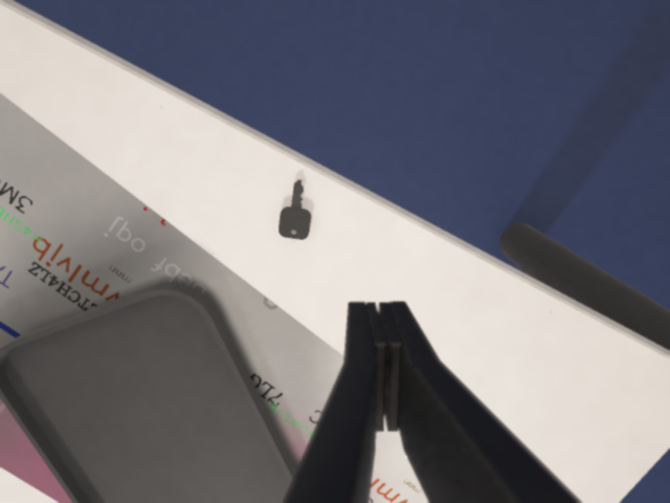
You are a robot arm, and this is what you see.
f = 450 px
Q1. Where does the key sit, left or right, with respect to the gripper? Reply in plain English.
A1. Left, as far as I can tell.

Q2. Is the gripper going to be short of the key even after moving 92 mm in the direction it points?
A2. yep

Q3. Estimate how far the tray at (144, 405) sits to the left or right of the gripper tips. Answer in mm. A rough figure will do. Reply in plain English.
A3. 154 mm left.

